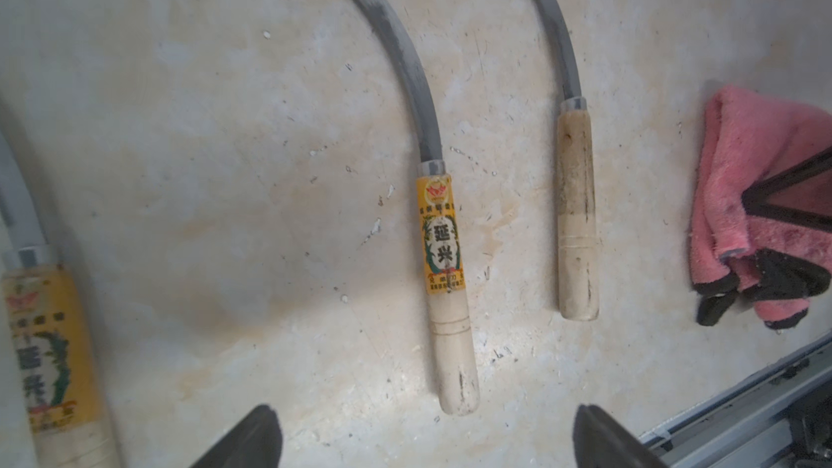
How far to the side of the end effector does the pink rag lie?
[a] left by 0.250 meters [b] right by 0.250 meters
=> b
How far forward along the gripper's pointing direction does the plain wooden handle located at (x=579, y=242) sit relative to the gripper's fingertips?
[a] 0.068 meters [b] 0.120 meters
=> b
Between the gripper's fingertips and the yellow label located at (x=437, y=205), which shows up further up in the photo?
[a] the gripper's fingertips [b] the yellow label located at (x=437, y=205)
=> b
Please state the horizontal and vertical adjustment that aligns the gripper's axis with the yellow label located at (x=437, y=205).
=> Right by 0.011 meters, then up by 0.016 meters.
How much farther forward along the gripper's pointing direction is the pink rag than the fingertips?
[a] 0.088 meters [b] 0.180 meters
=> b
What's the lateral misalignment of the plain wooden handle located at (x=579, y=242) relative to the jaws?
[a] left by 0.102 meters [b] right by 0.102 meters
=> b
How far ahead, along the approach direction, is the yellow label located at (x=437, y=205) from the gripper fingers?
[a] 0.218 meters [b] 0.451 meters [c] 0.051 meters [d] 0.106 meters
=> d
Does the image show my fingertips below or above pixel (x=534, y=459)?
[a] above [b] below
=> a
